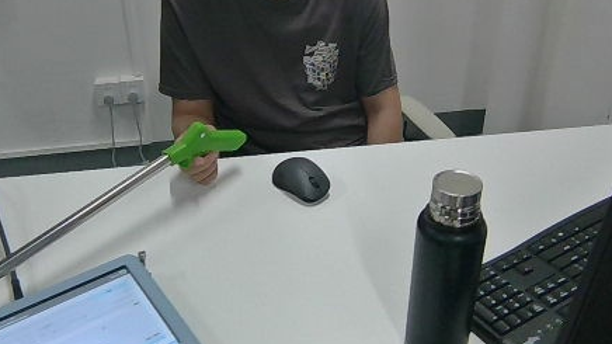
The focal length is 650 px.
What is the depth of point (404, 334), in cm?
76.5
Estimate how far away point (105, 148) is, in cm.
246.4
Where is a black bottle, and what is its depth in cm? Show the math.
Pixel: (451, 229)
Endpoints: (413, 264), (478, 272)
Apparent size = √((478 − 413)² + (272 − 264)²) = 65 px
Physical size ≈ 6.6 cm
Depth = focal length × physical size ÷ apparent size = 650 × 6.6 ÷ 65 = 66.0 cm
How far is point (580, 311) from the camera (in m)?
0.492
